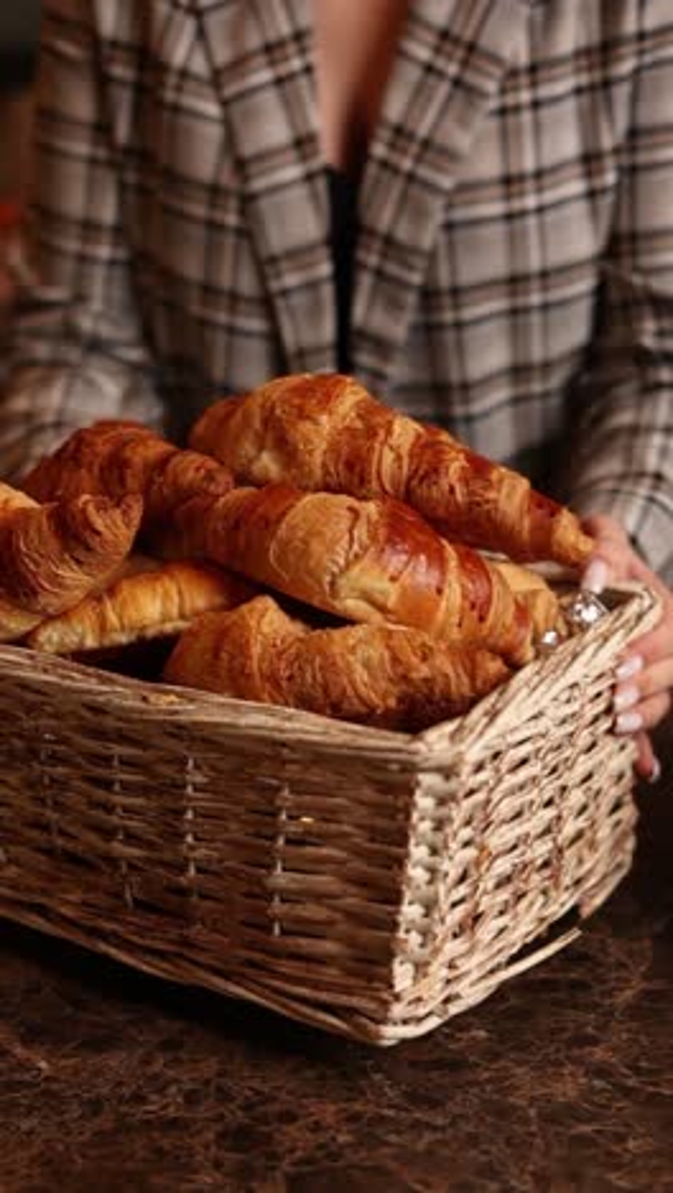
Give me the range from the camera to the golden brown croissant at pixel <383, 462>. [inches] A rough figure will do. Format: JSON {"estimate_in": 43}
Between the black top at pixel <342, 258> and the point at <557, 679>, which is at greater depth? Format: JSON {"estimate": "black top at pixel <342, 258>"}
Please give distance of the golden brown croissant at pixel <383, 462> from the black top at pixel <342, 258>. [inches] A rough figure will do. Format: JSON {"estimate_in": 17}
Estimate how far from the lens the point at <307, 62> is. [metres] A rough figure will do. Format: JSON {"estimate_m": 1.46}
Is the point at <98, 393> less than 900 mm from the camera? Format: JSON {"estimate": false}
